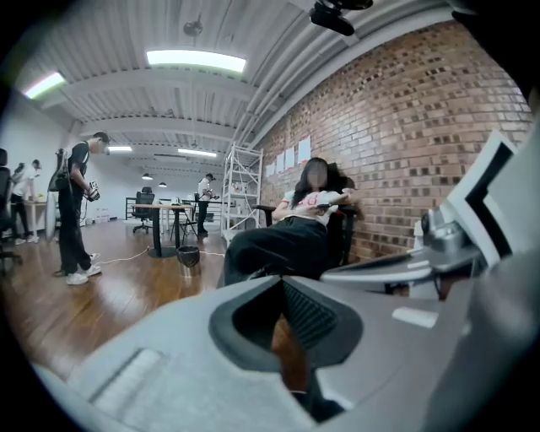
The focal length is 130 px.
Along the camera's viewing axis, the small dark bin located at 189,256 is 103 centimeters out.
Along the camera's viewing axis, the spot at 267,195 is 207 centimeters out.
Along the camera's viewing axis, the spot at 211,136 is 258 centimeters out.
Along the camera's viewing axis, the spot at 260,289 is 8 centimeters out.
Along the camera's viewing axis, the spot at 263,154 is 228 centimeters out.
